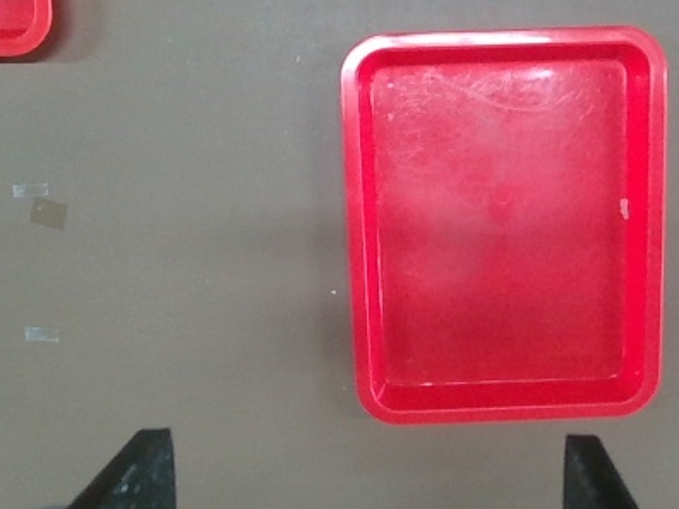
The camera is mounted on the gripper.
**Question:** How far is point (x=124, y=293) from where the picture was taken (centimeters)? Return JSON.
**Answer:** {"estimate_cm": 62.7}

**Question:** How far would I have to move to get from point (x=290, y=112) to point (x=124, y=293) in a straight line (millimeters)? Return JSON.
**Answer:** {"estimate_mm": 224}

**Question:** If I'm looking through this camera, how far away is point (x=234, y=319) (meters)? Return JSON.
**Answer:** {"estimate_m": 0.621}

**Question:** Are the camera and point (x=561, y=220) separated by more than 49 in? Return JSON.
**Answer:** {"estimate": false}

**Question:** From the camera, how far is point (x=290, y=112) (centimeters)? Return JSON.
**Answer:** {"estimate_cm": 57.3}

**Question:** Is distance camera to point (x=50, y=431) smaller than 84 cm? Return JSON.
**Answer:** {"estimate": true}

